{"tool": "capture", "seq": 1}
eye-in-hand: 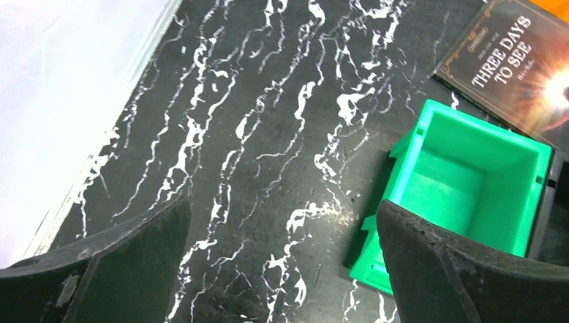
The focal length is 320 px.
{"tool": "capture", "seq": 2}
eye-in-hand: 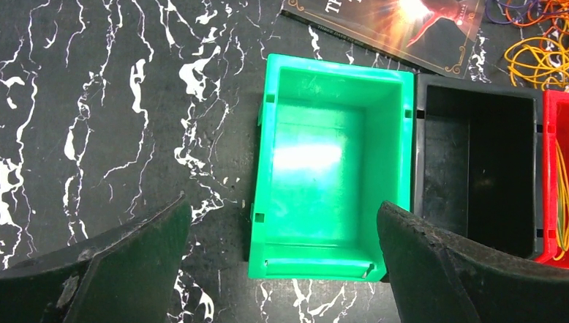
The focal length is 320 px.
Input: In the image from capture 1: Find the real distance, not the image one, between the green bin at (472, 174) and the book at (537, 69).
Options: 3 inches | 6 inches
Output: 6 inches
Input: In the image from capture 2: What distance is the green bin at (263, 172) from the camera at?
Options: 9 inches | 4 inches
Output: 9 inches
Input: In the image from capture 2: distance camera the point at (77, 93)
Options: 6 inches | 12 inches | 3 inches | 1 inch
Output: 12 inches
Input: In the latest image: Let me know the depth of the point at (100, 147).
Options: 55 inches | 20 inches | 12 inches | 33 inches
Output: 12 inches
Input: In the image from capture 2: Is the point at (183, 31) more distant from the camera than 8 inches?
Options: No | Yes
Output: Yes
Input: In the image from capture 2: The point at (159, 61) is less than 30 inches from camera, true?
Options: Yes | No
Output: Yes
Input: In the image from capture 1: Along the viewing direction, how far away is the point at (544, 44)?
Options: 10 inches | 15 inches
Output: 15 inches
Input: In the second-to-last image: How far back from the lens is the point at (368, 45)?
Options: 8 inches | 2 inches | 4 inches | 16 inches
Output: 16 inches
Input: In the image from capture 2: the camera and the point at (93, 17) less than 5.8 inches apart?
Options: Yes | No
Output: No
